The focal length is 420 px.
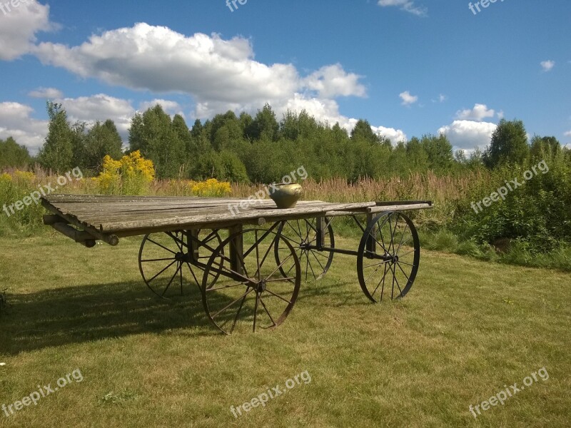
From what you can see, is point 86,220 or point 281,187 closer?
point 86,220

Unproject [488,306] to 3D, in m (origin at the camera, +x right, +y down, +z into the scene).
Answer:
(2.27, 1.03, 4.69)

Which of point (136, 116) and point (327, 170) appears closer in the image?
point (327, 170)

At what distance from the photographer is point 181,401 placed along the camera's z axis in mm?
2727

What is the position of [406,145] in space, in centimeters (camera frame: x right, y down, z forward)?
(1107, -630, 3847)

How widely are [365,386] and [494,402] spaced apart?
0.82m

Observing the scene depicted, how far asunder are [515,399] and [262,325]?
223 centimetres

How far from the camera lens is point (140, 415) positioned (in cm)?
256

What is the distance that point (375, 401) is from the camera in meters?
2.71

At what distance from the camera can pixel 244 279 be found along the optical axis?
405 cm

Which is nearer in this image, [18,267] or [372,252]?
[372,252]

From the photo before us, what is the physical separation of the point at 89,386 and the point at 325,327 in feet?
6.86

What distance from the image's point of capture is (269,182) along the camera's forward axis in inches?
1135

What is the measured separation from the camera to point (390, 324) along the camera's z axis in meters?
4.13

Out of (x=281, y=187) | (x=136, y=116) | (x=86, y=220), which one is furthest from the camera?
(x=136, y=116)

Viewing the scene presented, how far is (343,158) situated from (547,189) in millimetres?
23610

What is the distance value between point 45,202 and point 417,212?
7.82 metres

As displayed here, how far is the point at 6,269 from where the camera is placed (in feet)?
21.0

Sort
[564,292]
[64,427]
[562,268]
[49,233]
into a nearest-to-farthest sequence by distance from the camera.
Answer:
[64,427], [564,292], [562,268], [49,233]

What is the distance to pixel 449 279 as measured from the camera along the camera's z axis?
594 cm

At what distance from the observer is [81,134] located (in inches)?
1435

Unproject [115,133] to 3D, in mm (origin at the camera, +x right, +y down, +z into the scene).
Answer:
(-17735, -8401, 43969)

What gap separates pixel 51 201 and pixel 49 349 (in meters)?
1.54
